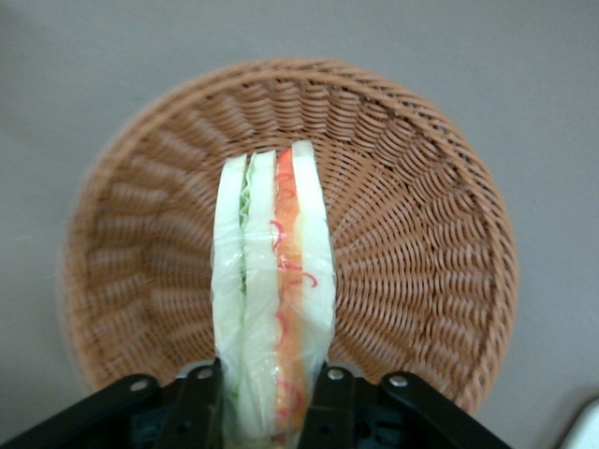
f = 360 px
Operator: What depth does the camera see the weave near column 412, row 234 at, in cm? Answer in a sentence.
Robot: Measured from the camera, the weave near column 412, row 234 is 27.3 centimetres away.
Operator: What distance separates the spot at pixel column 438, row 238 from the spot at pixel column 163, row 255, in cm? Answer in a sentence.
Robot: The spot at pixel column 438, row 238 and the spot at pixel column 163, row 255 are 20.5 centimetres apart.
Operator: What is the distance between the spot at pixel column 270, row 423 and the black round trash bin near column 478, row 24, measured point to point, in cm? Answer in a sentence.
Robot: The camera can't see the black round trash bin from here.
Operator: How far away does the spot at pixel column 460, row 190 sit from the point where this was shot, in cm? Answer in a sentence.
Robot: In camera coordinates, the spot at pixel column 460, row 190 has a depth of 23.5 centimetres.
